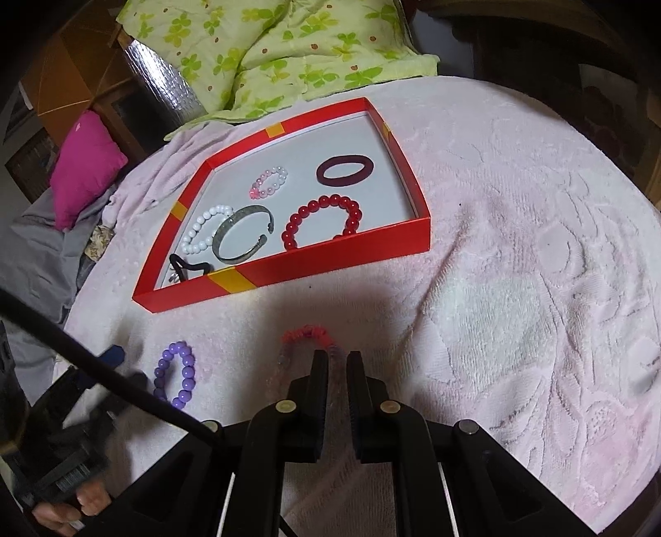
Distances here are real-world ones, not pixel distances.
> Please determine how far apart point (267, 354) and point (164, 307) are.
5.2 inches
> Find a red tray. Give the pixel, then the depth in inches.
(288, 269), 6.4 inches
> What's the z-distance of point (266, 291) from the camera?
6.9 inches
